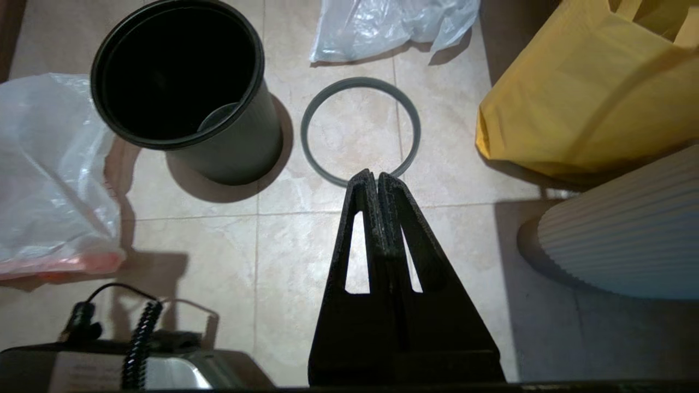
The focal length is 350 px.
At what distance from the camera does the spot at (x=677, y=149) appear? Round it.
51 cm
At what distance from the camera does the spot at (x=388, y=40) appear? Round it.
76 cm
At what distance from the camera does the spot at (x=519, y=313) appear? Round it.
66 cm
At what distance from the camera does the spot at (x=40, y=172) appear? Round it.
59 cm
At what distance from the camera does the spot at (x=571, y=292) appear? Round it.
67 cm
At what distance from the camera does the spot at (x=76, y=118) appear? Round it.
64 cm
